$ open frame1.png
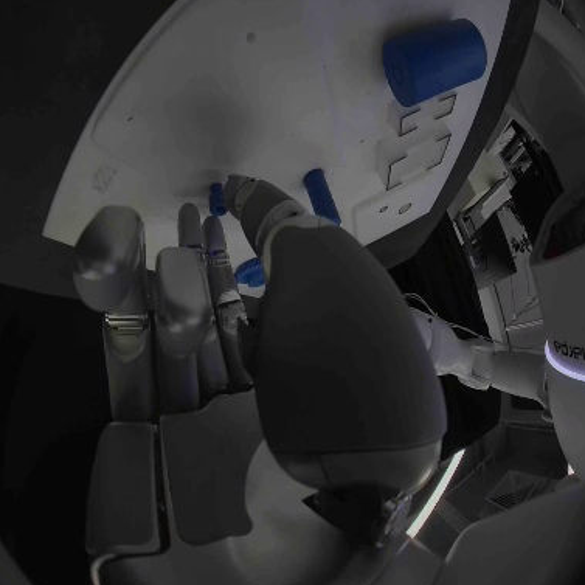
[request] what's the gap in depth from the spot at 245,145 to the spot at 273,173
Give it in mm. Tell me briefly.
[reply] Close to 27 mm.
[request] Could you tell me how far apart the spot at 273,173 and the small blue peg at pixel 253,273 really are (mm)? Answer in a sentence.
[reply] It's about 157 mm.
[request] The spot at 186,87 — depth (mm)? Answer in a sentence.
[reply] I'd say 63 mm.
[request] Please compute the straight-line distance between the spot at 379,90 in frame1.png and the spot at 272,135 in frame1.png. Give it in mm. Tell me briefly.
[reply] Roughly 81 mm in a straight line.
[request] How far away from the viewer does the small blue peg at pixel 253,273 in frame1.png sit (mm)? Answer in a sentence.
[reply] The camera is 275 mm from the small blue peg at pixel 253,273 in frame1.png.
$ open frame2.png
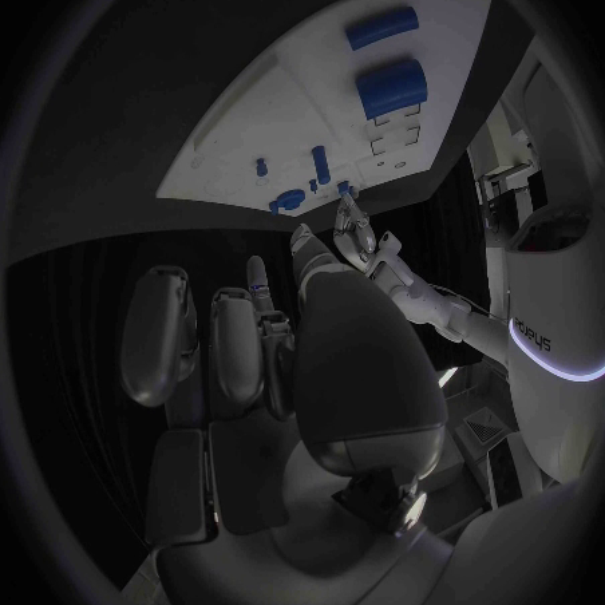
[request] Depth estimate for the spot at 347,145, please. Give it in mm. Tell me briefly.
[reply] Maybe 211 mm.
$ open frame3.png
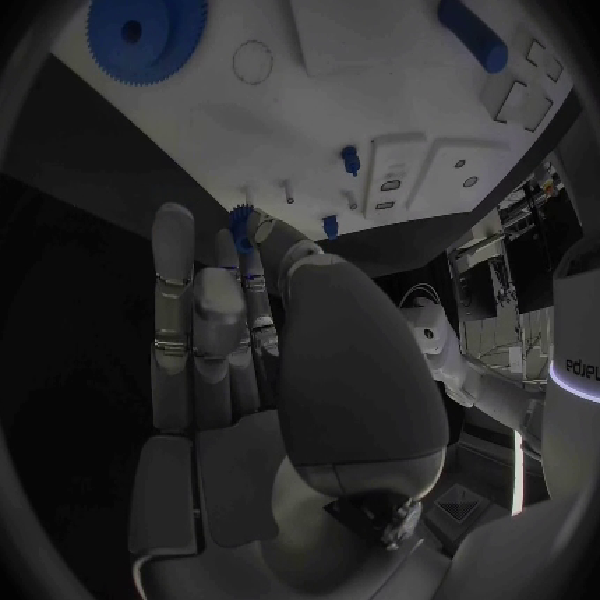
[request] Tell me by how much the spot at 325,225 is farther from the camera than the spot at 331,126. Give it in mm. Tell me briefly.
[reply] Just about 123 mm.
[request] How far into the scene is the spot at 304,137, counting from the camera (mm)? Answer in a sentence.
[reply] The depth is 128 mm.
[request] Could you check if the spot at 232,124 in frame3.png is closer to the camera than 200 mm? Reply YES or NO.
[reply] YES
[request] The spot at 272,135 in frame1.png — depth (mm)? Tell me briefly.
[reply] Roughly 104 mm.
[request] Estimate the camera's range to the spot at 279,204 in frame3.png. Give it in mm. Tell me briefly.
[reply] Somewhere near 204 mm.
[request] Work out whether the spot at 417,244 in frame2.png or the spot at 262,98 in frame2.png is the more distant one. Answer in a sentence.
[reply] The spot at 417,244 in frame2.png is further away.
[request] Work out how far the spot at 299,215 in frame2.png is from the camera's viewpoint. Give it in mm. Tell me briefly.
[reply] Estimated at 525 mm.
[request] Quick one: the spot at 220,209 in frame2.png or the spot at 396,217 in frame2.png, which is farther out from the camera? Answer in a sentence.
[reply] The spot at 396,217 in frame2.png is more distant.
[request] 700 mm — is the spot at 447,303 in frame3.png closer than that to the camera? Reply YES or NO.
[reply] NO
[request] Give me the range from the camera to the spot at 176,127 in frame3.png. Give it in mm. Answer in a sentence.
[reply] The depth is 91 mm.
